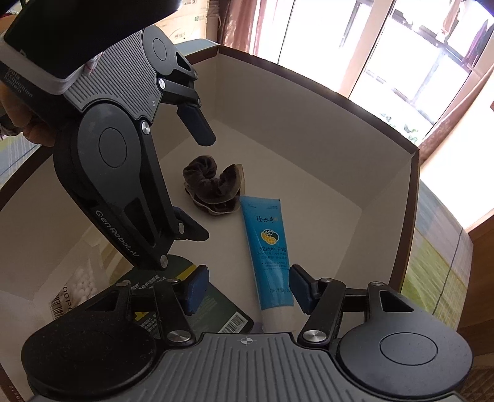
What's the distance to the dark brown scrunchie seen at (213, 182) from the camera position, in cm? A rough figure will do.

Around 22 centimetres.

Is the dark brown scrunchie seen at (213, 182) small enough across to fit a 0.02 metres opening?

no

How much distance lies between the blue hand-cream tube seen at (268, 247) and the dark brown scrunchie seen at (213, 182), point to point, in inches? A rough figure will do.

Roughly 3 inches.

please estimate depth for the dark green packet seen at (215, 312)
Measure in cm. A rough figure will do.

Its depth is about 18 centimetres.

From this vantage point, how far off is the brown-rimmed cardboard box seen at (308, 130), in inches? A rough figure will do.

9 inches, roughly.

